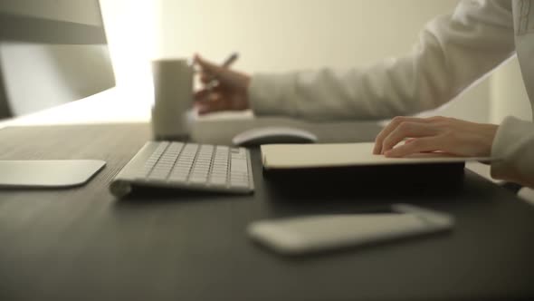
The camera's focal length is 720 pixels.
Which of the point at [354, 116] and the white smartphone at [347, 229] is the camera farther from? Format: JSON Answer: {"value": "point at [354, 116]"}
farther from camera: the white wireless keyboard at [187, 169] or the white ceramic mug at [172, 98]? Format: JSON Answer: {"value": "white ceramic mug"}
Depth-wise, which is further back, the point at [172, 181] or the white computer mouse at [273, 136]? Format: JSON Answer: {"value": "white computer mouse at [273, 136]"}
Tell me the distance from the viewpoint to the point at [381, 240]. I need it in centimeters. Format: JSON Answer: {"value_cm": 53.6}
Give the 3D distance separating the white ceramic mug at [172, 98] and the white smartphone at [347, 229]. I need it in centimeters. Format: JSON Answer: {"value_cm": 47.0}
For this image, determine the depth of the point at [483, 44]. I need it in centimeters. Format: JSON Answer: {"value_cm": 97.6}
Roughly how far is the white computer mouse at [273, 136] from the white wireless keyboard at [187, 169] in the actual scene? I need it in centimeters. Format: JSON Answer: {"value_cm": 21.8}
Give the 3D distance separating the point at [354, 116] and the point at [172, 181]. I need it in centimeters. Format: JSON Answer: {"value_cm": 49.5}
